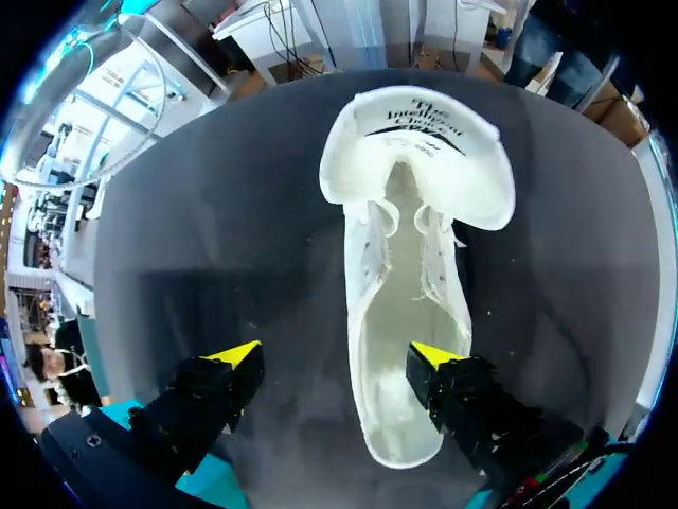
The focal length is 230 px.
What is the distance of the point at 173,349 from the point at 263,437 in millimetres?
197

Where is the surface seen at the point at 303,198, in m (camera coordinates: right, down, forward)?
(-0.037, -0.067, 0.238)

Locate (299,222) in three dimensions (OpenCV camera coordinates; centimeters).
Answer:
(-4.1, -4.0, 23.6)

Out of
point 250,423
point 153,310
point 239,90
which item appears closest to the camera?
point 250,423

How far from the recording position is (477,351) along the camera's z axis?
182 millimetres

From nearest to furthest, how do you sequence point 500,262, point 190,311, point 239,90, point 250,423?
point 500,262, point 250,423, point 190,311, point 239,90

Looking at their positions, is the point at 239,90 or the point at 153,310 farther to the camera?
the point at 239,90

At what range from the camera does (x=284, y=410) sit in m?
0.22

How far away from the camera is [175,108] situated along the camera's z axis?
1.52 m

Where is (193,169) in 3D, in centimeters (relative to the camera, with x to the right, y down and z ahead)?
(-23.5, -14.8, 28.9)

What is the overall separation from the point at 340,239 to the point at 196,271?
8.08 inches

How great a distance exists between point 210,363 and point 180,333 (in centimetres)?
28.2

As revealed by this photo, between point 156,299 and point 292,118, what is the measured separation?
14.21 inches

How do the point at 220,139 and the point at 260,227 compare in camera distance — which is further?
the point at 220,139

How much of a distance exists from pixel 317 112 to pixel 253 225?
16.7 cm

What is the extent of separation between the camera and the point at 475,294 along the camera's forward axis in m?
0.19

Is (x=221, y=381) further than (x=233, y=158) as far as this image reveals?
No

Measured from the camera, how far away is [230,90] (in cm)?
125.0

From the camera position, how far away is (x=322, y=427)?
21.0 cm

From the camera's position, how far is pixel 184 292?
0.884ft

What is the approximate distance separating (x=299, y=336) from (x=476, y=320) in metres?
0.18

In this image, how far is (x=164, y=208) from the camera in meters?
0.30

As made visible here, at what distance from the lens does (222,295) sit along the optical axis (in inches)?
9.90
